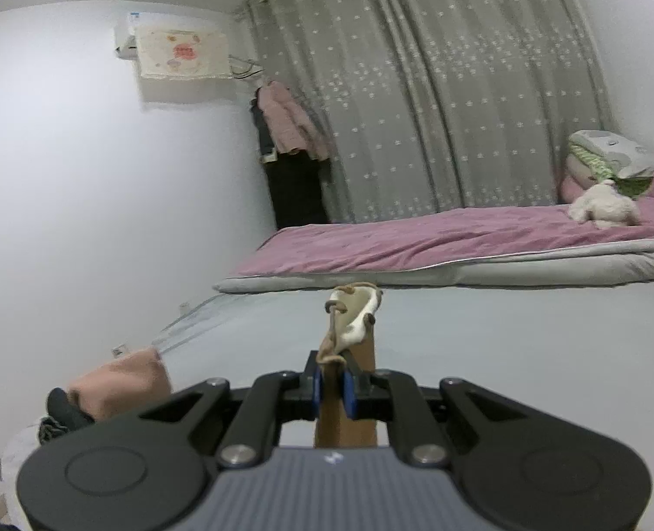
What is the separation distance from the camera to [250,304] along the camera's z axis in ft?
3.88

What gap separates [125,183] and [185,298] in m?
0.80

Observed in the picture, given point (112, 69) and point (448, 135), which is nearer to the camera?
point (112, 69)

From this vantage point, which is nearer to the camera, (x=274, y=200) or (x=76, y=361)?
(x=76, y=361)

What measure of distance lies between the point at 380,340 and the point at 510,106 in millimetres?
1868

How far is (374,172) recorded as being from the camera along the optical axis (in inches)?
89.69

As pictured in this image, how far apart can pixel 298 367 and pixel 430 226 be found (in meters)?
0.70

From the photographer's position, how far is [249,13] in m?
2.17

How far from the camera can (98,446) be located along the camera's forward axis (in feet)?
0.15

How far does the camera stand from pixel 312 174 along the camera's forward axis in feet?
7.86

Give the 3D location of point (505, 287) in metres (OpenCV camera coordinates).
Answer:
(0.481, 0.054, 0.774)

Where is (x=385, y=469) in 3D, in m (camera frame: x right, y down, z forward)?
(0.011, 0.037, 0.050)

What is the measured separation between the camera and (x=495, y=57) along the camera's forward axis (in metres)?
1.57

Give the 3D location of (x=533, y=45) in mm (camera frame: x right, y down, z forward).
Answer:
(1329, -1473, 1412)

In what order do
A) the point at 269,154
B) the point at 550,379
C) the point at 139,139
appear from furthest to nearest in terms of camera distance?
the point at 269,154 > the point at 139,139 > the point at 550,379

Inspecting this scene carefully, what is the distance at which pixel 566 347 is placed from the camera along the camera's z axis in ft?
1.59

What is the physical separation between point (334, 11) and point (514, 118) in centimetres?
152.6

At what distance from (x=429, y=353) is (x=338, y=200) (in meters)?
2.04

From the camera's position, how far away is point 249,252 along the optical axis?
233.0 centimetres

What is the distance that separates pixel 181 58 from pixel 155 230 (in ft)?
3.89

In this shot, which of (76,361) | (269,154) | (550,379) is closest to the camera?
(550,379)

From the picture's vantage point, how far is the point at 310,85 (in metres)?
2.26

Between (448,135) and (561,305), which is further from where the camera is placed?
(448,135)
